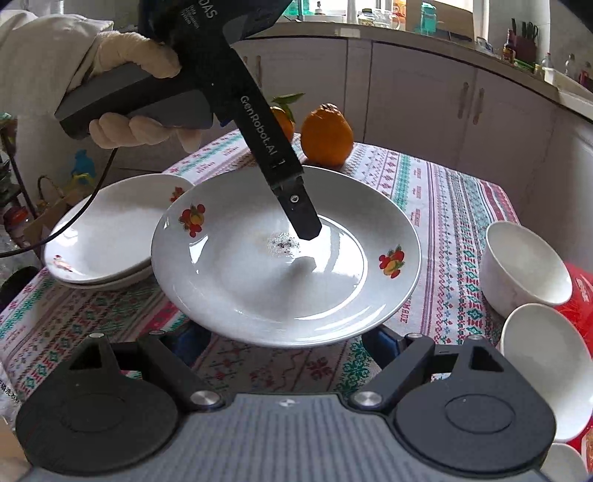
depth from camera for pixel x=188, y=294 It's 132 mm away.
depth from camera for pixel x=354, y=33 It's 694 mm away.
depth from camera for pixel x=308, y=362 It's 180 mm away.
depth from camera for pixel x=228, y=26 It's 127 mm away.
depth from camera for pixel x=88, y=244 It's 256 mm away.
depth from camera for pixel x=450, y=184 It's 389 mm away.
